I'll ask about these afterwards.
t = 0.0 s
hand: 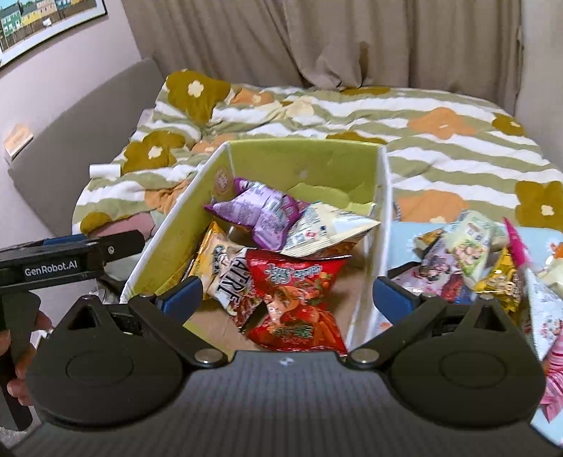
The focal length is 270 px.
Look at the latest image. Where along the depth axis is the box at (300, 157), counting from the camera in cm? approx. 38.9 cm
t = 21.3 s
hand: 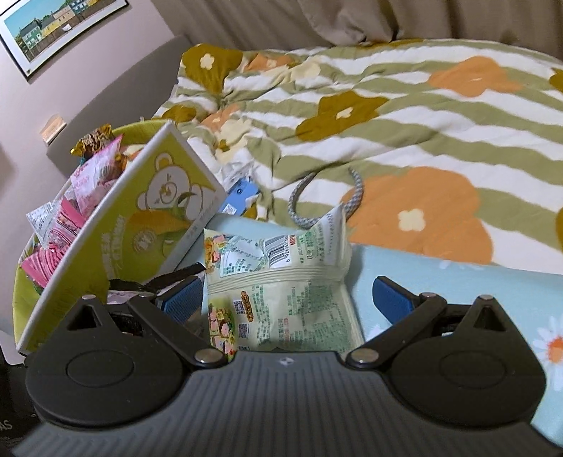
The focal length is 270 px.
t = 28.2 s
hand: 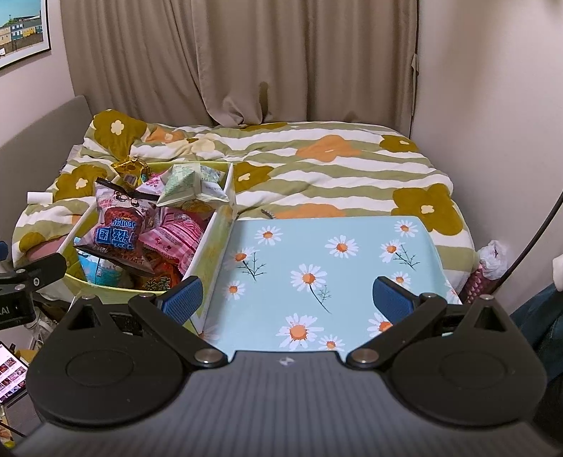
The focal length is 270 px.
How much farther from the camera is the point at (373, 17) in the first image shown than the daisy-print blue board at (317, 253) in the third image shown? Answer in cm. 41.6 cm
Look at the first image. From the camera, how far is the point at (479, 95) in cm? approx. 97.6 cm
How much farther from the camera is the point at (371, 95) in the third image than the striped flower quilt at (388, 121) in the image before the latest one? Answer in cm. 84.2 cm
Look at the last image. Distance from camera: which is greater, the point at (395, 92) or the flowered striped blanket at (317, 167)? the point at (395, 92)
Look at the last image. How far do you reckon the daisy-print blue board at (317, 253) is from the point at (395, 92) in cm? approx. 137.3 cm
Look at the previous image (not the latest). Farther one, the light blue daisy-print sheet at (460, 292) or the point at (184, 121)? the point at (184, 121)
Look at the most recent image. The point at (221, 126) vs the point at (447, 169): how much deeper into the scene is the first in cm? approx. 25.7 cm
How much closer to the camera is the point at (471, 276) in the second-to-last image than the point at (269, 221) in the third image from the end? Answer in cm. 19.5 cm
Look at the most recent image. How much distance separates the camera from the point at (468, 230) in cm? approx. 69.9 cm
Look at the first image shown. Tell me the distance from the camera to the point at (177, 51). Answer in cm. approx. 120.2 cm
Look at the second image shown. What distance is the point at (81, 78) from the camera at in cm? approx. 90.6 cm
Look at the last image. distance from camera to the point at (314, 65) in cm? approx. 128.7 cm
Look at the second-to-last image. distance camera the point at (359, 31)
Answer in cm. approx. 83.2 cm
